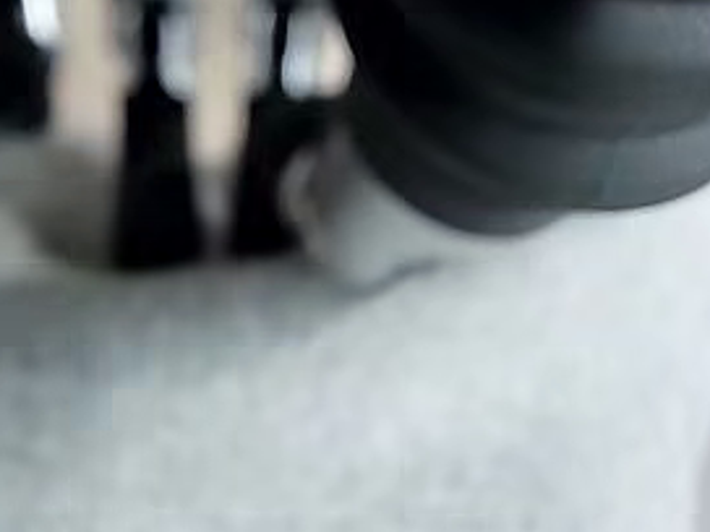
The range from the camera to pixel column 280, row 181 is 4.7 inches.
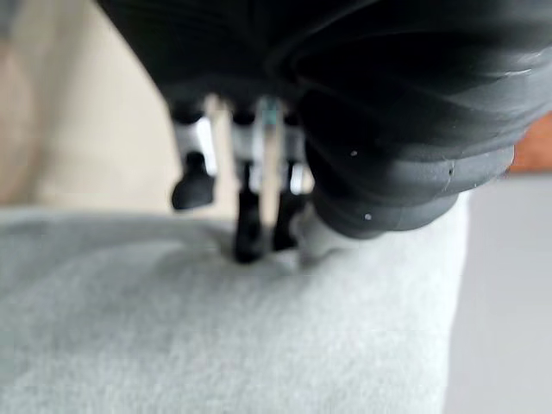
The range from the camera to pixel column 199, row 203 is 4.5 inches.
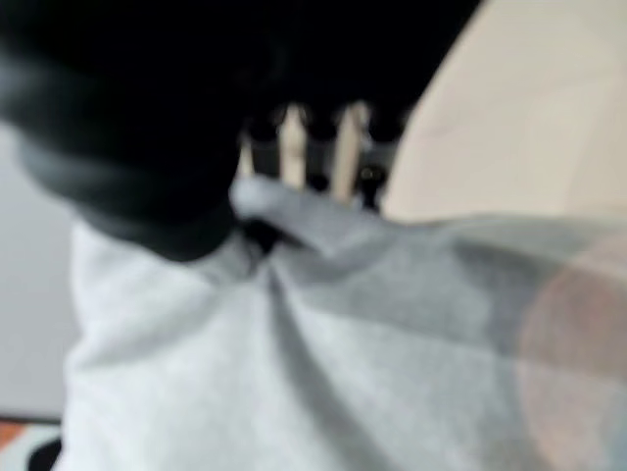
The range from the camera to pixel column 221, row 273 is 3.8 inches.
